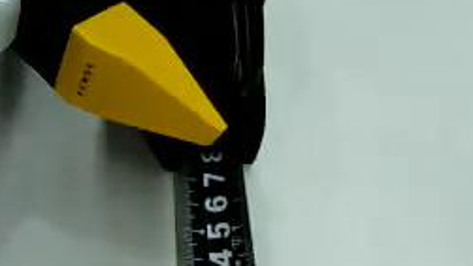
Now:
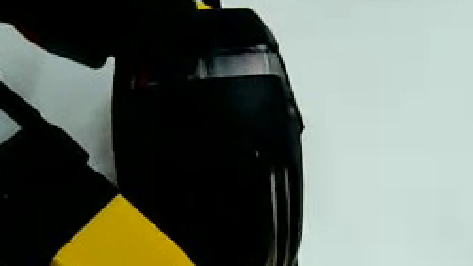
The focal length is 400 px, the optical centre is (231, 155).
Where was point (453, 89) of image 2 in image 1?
[441, 2]
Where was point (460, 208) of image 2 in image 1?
[436, 97]
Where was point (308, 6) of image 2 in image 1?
out of view
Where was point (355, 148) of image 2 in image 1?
[340, 38]
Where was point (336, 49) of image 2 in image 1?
out of view
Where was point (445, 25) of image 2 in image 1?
out of view
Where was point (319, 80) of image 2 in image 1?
out of view
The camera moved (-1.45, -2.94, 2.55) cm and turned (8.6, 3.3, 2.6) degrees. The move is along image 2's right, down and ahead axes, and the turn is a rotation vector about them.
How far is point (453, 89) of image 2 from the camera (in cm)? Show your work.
Same point in image 1: (441, 2)
Lens distortion: too large to triangulate
Depth by eye: about 20.5 cm
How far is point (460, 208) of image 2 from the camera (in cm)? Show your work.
Same point in image 1: (436, 97)
Lens distortion: too large to triangulate
Depth by eye: about 15.8 cm
